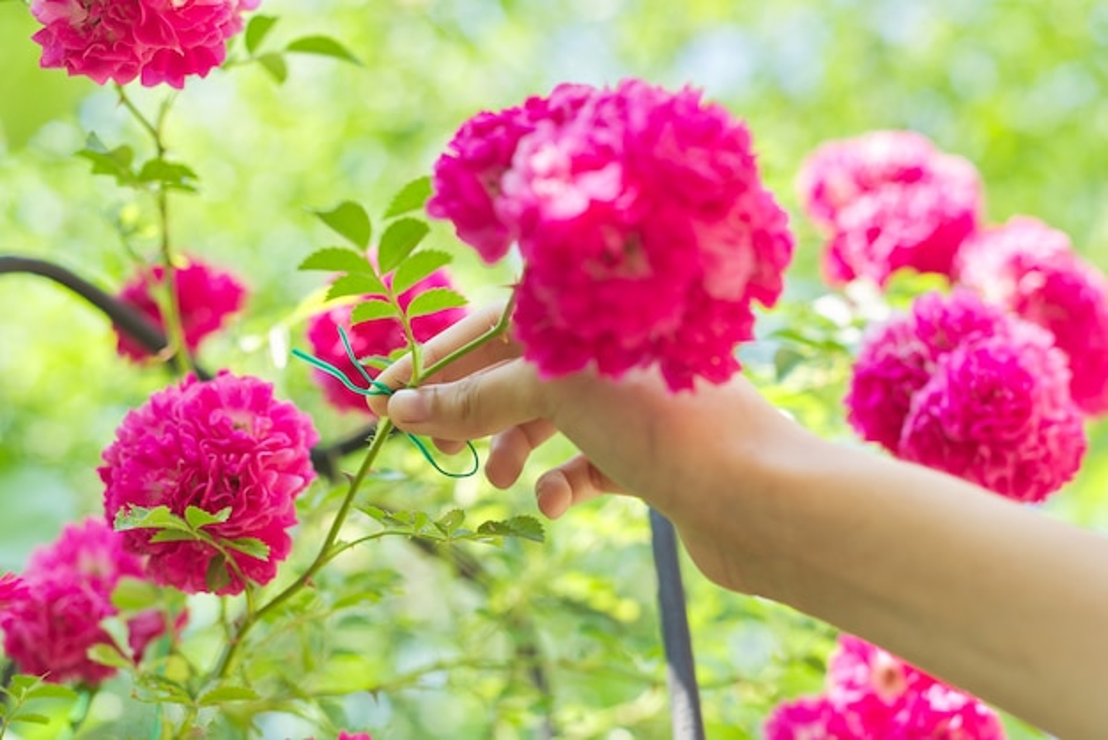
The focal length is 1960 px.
Q: Tell me which of the green twist tie at pixel column 381, row 392 and the rose cluster at pixel column 620, row 225 sits nearer to the lens.
A) the rose cluster
B) the green twist tie
A: A) the rose cluster
Q: If you stretched a string from the leaf cluster at pixel column 453, row 526 straight to the rose cluster at pixel column 620, row 225, how long would it be?
A) 4.4 inches
B) 8.2 inches
A: B) 8.2 inches
Q: Say how far the green twist tie at pixel column 381, row 392 is from point column 213, row 535.
A) 7.5 inches
B) 4.3 inches
A: B) 4.3 inches
Q: is the leaf cluster at pixel column 453, row 526 further away than 20 inches from cam
A) Yes
B) No
A: A) Yes
Q: Which is closest to the camera between point column 222, row 562 and point column 492, row 185?
A) point column 222, row 562
B) point column 492, row 185
A: B) point column 492, row 185
Q: What's the distance to point column 147, row 494 from the camera position?
A) 15.5 inches
B) 32.5 inches
A: B) 32.5 inches
